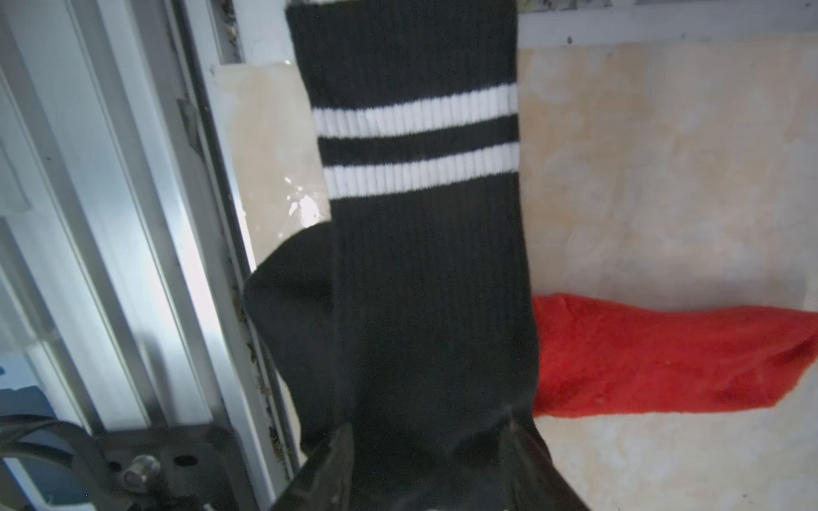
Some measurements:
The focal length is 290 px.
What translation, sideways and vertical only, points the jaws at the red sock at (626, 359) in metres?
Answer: 0.083 m right / 0.007 m up
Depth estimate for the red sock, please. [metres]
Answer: 0.114 m
